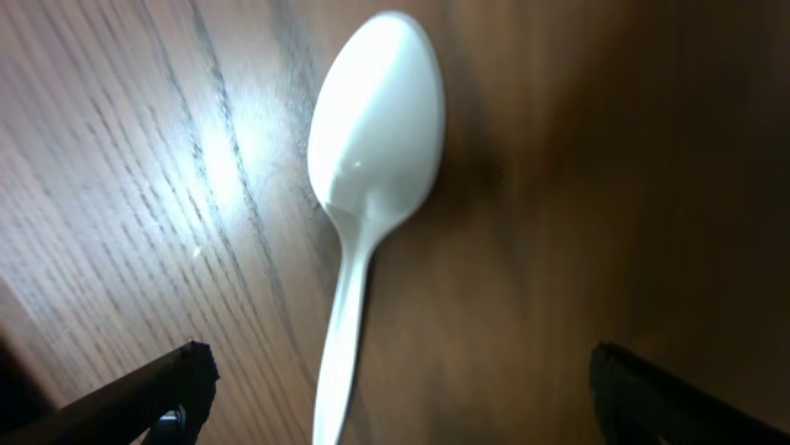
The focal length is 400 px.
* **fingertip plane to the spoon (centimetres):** 4
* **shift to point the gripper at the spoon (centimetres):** 1 to the left, 4 up
